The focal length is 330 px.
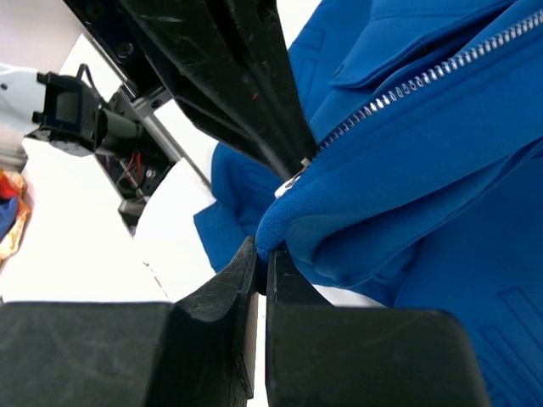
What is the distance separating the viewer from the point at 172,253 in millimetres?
449

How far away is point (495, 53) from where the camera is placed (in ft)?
0.348

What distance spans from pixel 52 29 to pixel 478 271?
77.0 centimetres

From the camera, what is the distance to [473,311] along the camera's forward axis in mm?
260

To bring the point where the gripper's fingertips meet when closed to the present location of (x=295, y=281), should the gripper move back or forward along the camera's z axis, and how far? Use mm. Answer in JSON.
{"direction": "back", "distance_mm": 57}

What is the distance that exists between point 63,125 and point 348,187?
0.392 metres

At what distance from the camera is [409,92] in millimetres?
113

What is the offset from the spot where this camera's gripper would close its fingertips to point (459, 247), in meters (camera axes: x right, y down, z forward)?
(0.155, 0.019, 0.124)

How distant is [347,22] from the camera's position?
36.0 cm

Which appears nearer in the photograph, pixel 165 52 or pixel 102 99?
pixel 165 52

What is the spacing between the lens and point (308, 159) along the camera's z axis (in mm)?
146

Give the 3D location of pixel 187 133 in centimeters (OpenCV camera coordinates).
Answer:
(-12.9, -9.5, 46.8)

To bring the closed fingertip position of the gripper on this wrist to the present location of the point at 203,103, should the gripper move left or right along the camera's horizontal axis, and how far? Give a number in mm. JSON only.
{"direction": "left", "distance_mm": 29}

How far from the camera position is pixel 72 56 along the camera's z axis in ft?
2.122

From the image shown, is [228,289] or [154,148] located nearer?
[228,289]

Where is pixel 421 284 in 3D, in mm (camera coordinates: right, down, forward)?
(123, 72, 286)

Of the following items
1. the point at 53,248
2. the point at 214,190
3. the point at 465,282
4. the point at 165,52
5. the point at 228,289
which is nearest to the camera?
the point at 228,289

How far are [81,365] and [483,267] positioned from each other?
0.296 metres

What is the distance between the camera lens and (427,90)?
111mm

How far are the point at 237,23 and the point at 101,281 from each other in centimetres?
52.3

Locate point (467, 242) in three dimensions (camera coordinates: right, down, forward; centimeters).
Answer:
(15.4, 3.4, 27.0)

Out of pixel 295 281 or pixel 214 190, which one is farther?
pixel 214 190

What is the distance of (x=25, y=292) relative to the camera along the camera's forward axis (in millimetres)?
634

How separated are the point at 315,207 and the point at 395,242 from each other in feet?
0.138

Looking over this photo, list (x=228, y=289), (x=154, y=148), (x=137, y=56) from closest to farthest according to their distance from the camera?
(x=228, y=289)
(x=137, y=56)
(x=154, y=148)

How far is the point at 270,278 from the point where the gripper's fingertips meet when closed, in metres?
0.055

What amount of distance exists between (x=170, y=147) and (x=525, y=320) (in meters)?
0.440
